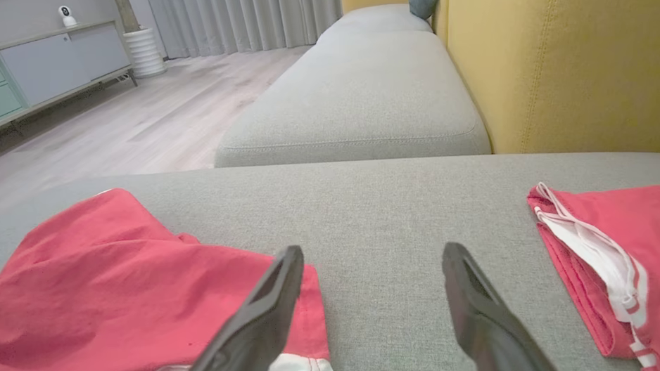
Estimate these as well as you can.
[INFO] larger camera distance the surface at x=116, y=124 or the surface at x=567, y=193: the surface at x=116, y=124
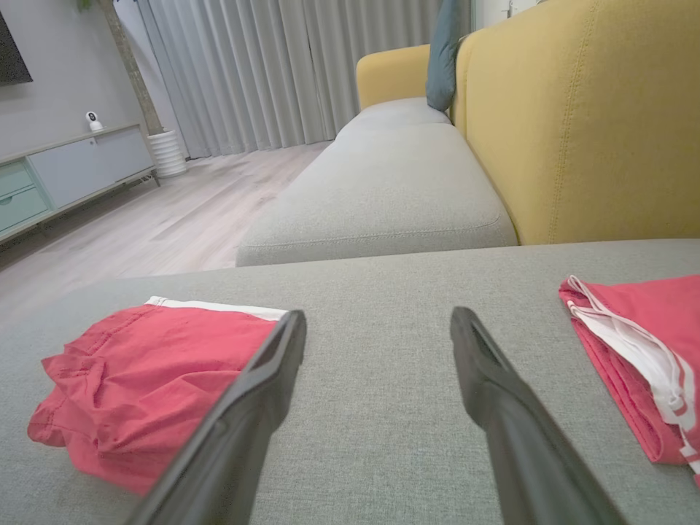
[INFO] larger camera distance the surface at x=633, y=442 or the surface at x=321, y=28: the surface at x=321, y=28
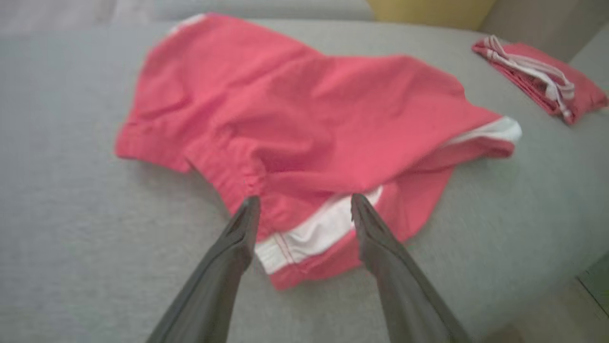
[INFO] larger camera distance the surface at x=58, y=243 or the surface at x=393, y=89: the surface at x=393, y=89
